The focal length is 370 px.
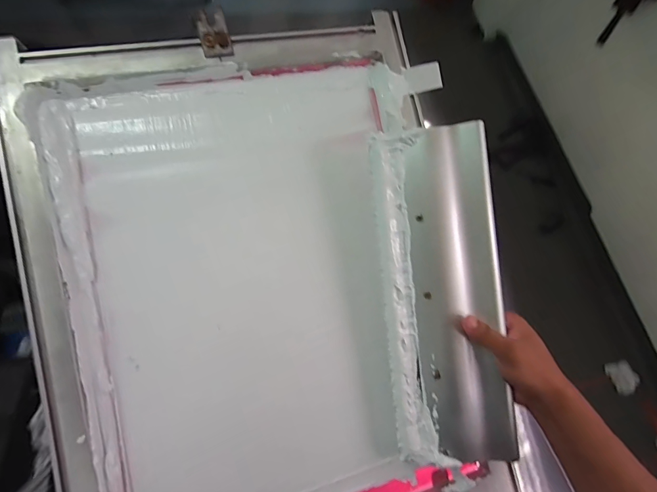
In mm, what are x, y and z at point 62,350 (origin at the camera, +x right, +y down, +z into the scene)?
(-296, 117, 406)

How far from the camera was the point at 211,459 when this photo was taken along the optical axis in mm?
449

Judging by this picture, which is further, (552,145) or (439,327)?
(552,145)

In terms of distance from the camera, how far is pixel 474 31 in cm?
230.3

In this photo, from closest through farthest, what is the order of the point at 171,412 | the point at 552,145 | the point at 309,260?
the point at 171,412
the point at 309,260
the point at 552,145

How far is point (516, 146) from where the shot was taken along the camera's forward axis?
5.862 ft

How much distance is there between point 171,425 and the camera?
0.447 metres

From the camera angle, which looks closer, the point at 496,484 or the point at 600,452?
the point at 600,452

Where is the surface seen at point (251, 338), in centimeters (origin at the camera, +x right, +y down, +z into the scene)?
(-10.8, 13.0, 51.5)

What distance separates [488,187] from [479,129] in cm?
6.9

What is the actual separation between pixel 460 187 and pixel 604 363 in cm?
141.2

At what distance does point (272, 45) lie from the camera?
49.2 cm

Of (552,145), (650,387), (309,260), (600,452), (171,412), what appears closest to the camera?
(600,452)

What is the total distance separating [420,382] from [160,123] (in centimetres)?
46.8

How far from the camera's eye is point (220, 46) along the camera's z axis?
47.8 cm

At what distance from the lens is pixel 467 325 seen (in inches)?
16.60

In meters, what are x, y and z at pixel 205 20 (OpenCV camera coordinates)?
(-0.162, -0.297, 0.480)

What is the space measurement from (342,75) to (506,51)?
2.217m

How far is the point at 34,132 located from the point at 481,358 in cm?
58.6

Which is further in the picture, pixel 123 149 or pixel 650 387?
pixel 650 387

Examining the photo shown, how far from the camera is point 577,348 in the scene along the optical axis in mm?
1448

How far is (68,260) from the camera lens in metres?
0.428

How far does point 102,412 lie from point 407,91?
1.864 ft
